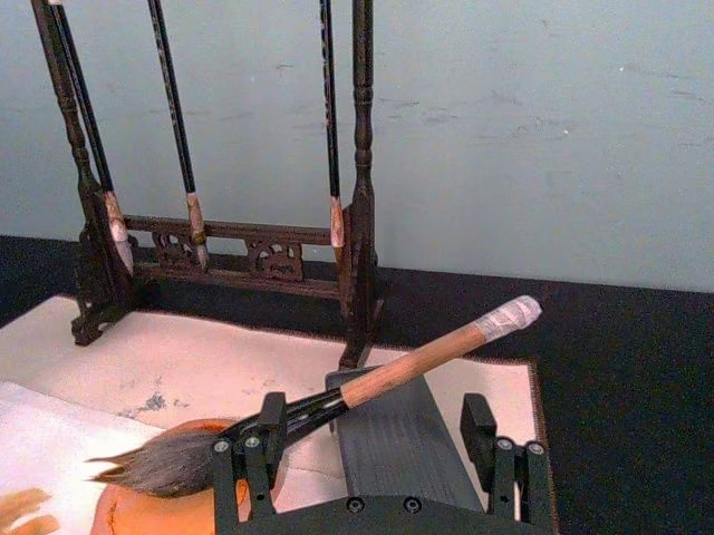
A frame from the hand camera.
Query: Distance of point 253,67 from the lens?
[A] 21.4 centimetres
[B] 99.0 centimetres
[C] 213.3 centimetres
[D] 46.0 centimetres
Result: [D] 46.0 centimetres
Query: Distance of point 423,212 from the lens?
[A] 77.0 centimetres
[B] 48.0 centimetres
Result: [B] 48.0 centimetres
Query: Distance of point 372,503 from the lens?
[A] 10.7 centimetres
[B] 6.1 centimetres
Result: [A] 10.7 centimetres
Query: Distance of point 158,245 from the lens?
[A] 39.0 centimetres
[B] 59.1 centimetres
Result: [A] 39.0 centimetres
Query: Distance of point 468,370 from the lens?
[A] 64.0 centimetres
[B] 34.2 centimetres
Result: [B] 34.2 centimetres
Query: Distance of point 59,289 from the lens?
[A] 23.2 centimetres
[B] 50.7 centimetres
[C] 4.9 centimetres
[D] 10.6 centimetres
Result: [B] 50.7 centimetres
